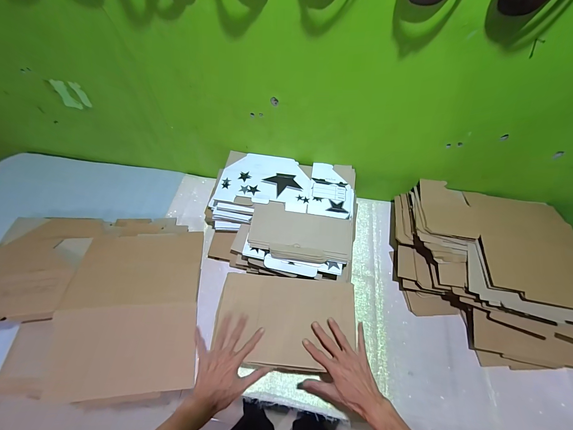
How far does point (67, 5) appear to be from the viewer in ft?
1.723

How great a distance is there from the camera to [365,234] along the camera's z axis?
0.831 m

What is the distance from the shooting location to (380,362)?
0.647m

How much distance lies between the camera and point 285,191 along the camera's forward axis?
28.62 inches

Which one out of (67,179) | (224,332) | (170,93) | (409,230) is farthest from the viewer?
(67,179)

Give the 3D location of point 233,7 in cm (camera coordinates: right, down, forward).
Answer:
(-9.9, -38.8, 47.4)

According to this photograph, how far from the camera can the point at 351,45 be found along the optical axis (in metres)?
0.501

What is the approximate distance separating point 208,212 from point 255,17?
0.507 metres

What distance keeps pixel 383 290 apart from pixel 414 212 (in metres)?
0.246

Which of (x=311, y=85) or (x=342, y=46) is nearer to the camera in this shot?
(x=342, y=46)

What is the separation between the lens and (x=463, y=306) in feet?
2.246

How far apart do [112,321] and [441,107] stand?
999 millimetres

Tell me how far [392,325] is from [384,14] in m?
0.703

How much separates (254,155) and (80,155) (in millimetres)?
706

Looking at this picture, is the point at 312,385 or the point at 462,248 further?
the point at 462,248

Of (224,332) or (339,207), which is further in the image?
(339,207)

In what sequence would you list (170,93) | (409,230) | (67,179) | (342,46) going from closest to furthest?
(342,46), (170,93), (409,230), (67,179)

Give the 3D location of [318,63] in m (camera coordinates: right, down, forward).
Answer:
(0.068, -0.323, 0.541)

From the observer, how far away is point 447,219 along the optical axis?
0.710 m

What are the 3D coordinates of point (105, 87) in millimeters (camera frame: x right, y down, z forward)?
(-509, -357, 711)

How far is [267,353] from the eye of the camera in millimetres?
559

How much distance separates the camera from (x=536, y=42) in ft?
1.461

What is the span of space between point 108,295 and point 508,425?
3.405 feet
